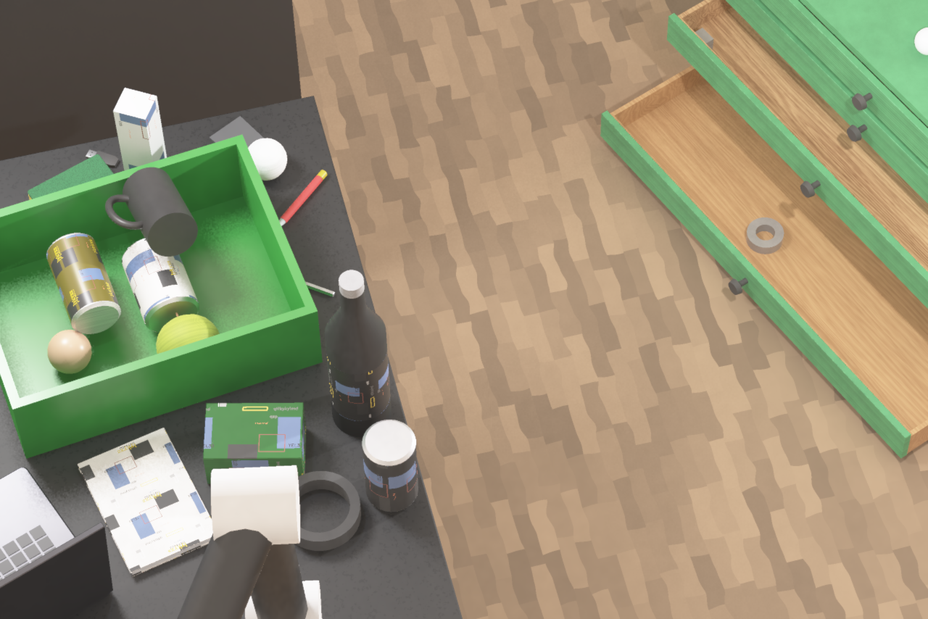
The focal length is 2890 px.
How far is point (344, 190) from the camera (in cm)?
488.3
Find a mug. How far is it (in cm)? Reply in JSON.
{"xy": [156, 212], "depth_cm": 370.4}
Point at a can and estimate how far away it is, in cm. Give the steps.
Pixel: (390, 465)
Endpoints: (364, 467), (416, 464)
Apparent size = sqrt((416 - 364)^2 + (467 - 464)^2) = 52 px
Physical size ≈ 6.4 cm
Distance from the camera = focal length * physical size / apparent size = 2890 * 6.4 / 52 = 355.7 cm
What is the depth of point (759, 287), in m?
4.685
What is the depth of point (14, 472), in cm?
365.9
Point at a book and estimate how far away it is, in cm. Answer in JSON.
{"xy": [147, 501], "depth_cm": 363.2}
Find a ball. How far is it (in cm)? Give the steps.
Pixel: (268, 158)
Endpoints: (262, 138), (277, 176)
Apparent size = sqrt((277 - 262)^2 + (176 - 138)^2) = 41 px
Physical size ≈ 5.4 cm
Distance from the camera = focal length * physical size / apparent size = 2890 * 5.4 / 41 = 380.6 cm
